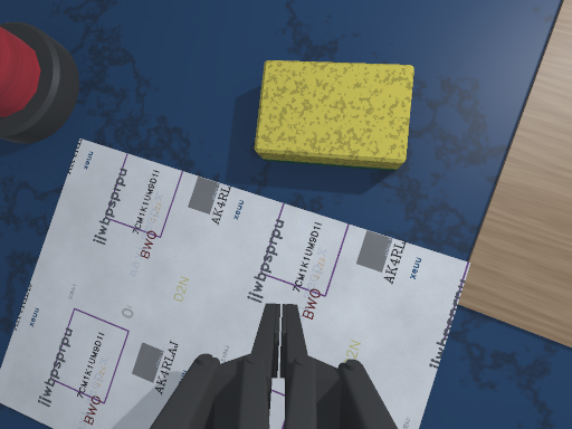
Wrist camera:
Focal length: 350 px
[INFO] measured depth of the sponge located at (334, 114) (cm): 22
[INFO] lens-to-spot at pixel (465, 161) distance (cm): 23
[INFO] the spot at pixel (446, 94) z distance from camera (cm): 24
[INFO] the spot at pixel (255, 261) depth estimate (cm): 24
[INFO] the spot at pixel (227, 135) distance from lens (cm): 26
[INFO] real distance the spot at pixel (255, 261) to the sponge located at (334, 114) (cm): 11
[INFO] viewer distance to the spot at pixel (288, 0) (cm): 26
